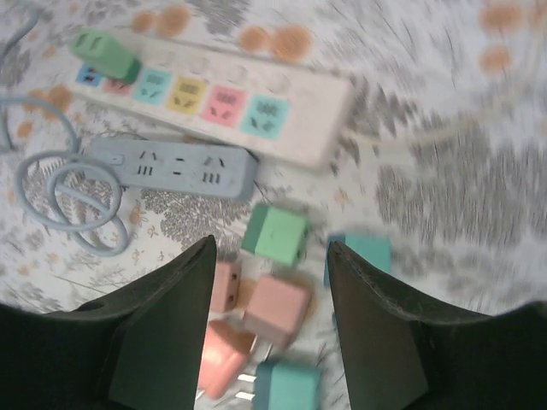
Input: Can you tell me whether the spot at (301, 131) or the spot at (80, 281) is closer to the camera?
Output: The spot at (301, 131).
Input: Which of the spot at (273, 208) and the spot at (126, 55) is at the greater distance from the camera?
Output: The spot at (126, 55).
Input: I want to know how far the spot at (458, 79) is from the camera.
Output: About 270 mm.
